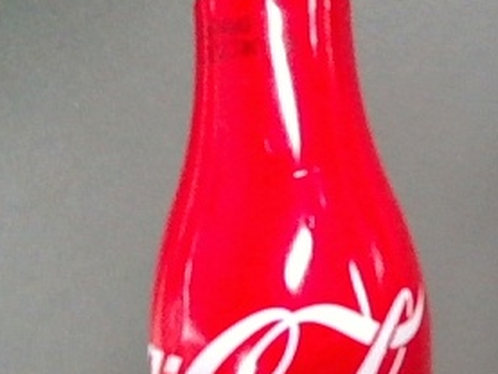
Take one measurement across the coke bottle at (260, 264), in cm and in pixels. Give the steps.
Actual size: about 4.1 cm
Edge pixels: (159, 266), (416, 261)
Size in pixels = sqrt((416 - 159)^2 + (266 - 261)^2) = 257 px
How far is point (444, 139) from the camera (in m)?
0.329
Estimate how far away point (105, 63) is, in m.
0.310
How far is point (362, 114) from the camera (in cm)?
11.4
